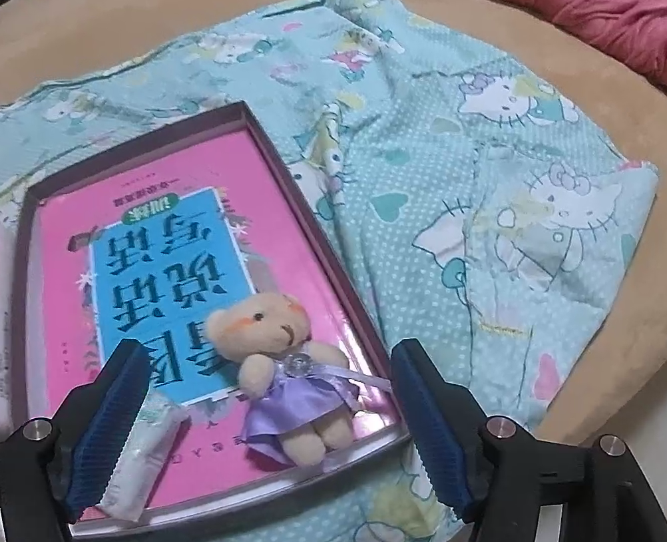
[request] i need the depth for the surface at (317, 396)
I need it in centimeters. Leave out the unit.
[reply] 19.2
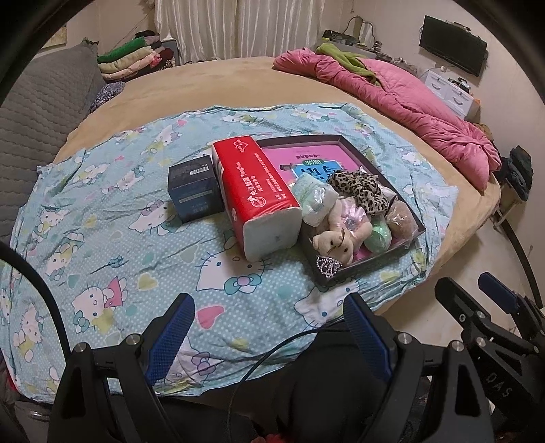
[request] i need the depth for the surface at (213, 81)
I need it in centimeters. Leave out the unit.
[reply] 76.9
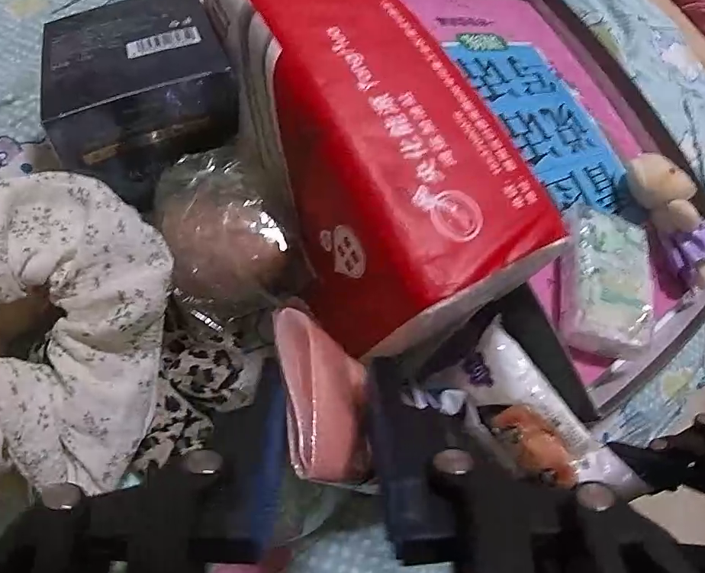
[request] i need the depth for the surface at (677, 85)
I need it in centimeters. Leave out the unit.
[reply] 38.3
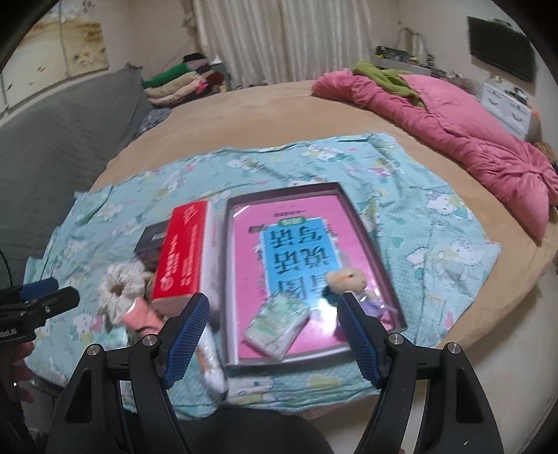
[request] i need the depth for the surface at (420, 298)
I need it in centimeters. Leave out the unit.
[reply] 25.5
